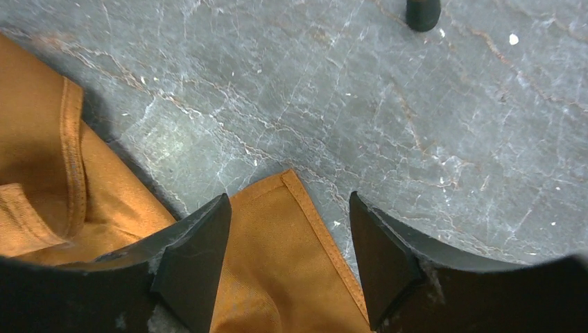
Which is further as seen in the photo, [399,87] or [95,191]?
[399,87]

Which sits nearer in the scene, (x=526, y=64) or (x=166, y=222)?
(x=166, y=222)

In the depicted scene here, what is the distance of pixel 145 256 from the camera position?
7.3 centimetres

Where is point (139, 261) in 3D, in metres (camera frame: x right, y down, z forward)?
(-0.035, 0.022, 0.069)

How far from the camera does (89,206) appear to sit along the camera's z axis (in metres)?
0.160

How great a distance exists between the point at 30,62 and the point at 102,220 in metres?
0.084

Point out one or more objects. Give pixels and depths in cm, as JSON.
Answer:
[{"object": "napkin", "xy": [284, 236], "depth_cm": 18.5}]

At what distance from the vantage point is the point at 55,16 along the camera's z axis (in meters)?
0.162

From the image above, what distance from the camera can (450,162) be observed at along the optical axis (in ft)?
0.666

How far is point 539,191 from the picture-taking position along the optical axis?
21.5 centimetres

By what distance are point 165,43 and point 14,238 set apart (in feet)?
0.397

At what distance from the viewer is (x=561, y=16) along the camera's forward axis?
214 mm

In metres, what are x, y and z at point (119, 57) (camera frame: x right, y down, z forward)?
(-0.097, -0.062, 0.167)

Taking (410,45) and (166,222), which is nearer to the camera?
(166,222)

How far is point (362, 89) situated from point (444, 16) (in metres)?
0.077

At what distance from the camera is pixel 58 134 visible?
14.5 cm

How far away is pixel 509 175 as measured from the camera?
0.211m

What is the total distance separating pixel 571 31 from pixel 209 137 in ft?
0.874
